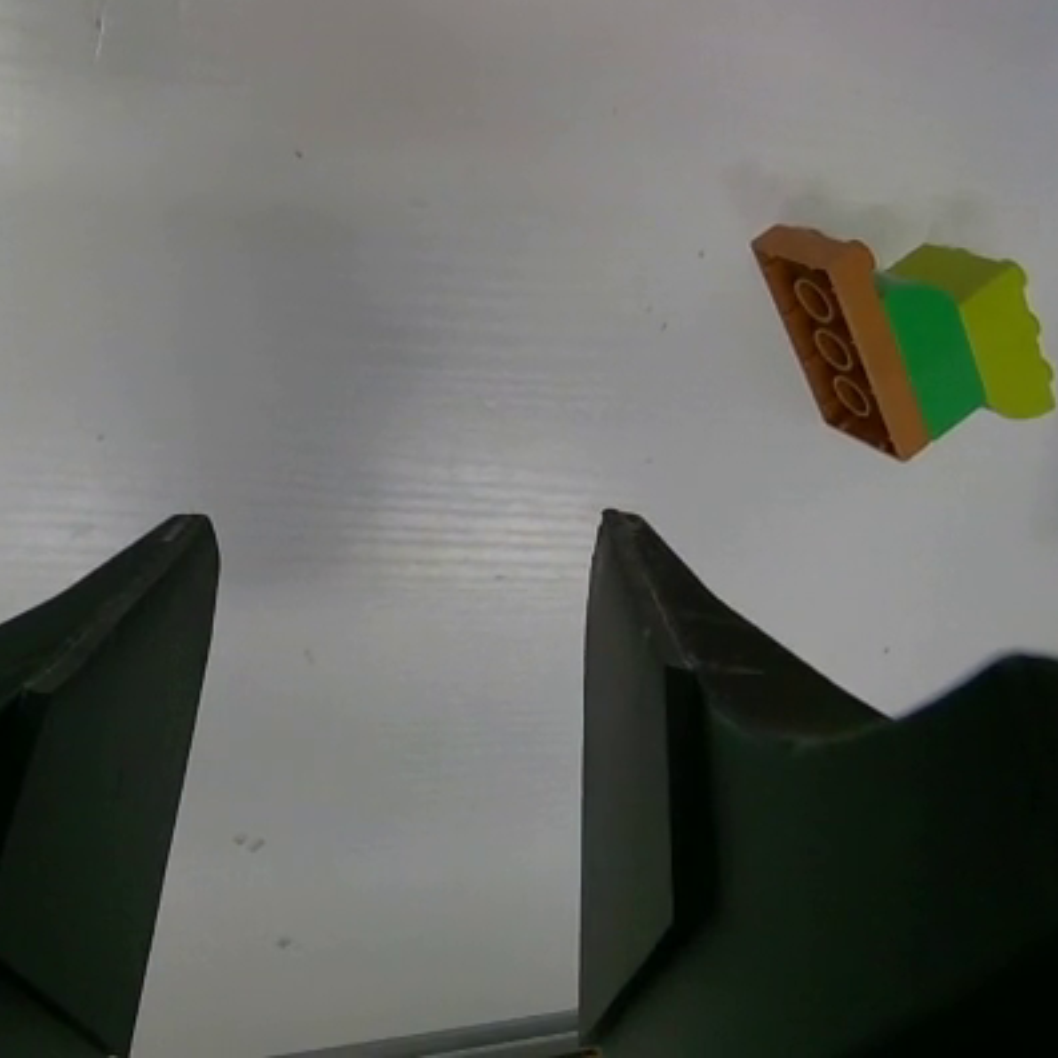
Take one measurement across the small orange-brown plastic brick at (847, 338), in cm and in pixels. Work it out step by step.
Physical size ≈ 6.6 cm
Opposite edges: (803, 230), (896, 457)
Size in pixels = √((896 − 803)² + (457 − 230)²) = 245 px
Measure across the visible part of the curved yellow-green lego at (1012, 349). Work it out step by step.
Physical size ≈ 5.3 cm
Opposite edges: (938, 246), (1053, 406)
Size in pixels = √((1053 − 938)² + (406 − 246)²) = 197 px
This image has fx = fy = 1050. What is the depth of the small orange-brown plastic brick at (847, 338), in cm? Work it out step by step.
Depth = focal length × physical size / size in pixels = 1050 × 6.6 / 245 = 28.3 cm
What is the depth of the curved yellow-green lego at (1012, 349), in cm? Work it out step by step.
Depth = focal length × physical size / size in pixels = 1050 × 5.3 / 197 = 28.2 cm
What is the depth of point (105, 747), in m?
0.098
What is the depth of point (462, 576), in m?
0.281
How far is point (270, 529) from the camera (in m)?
0.259
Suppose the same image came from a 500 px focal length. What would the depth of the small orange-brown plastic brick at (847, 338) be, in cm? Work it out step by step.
Depth = focal length × physical size / size in pixels = 500 × 6.6 / 245 = 13.5 cm
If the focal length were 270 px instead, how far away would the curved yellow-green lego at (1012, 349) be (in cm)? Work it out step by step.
Depth = focal length × physical size / size in pixels = 270 × 5.3 / 197 = 7.3 cm
